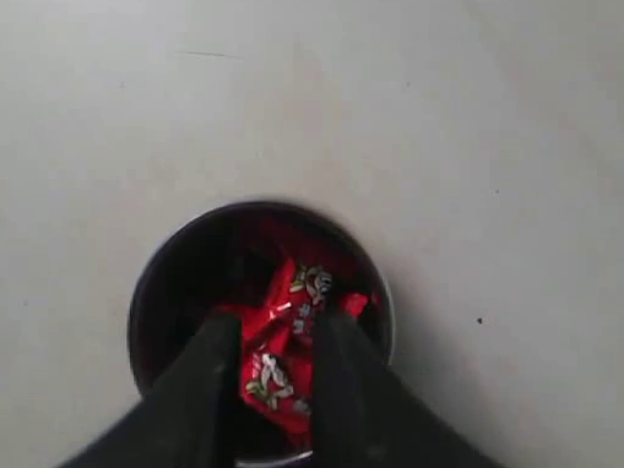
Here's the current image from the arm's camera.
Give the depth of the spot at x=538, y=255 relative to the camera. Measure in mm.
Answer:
229 millimetres
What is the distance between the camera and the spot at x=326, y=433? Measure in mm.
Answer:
100 millimetres
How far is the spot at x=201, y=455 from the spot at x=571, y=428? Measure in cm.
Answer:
19.4 centimetres
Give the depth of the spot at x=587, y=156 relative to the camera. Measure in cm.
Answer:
22.9 centimetres
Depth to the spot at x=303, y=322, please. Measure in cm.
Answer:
17.0 centimetres
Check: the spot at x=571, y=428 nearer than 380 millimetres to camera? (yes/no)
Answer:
yes
